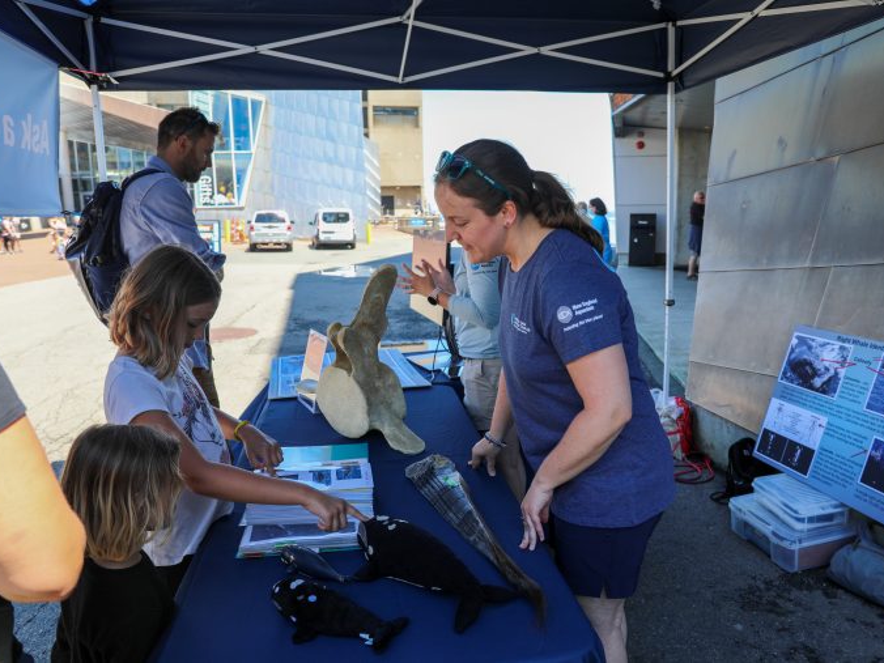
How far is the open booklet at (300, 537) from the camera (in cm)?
145.1
